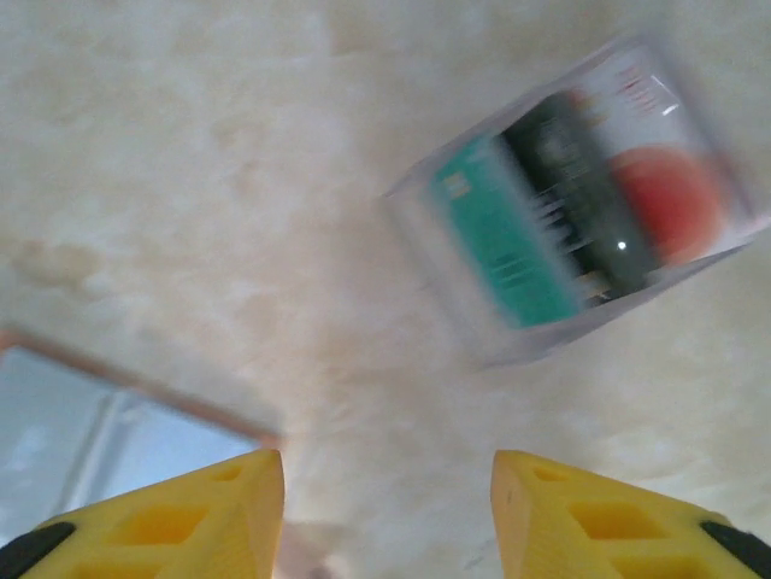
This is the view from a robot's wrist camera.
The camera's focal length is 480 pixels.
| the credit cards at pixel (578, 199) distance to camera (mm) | 201 |
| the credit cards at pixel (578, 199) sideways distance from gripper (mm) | 82 right |
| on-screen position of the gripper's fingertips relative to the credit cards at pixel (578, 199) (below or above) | below |
